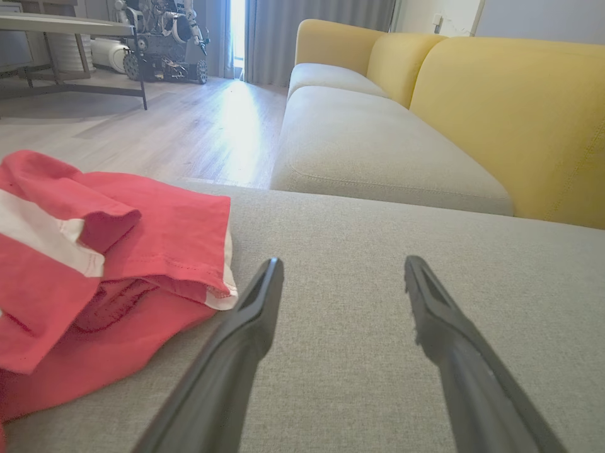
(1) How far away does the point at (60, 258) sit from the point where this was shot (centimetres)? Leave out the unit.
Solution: 20.5
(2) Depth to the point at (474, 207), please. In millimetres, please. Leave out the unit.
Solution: 655
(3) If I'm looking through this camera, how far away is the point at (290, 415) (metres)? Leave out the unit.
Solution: 0.191
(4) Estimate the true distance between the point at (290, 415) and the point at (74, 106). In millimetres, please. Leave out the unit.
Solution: 2416
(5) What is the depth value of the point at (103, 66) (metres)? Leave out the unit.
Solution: 3.130
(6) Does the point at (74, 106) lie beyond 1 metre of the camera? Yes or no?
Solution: yes
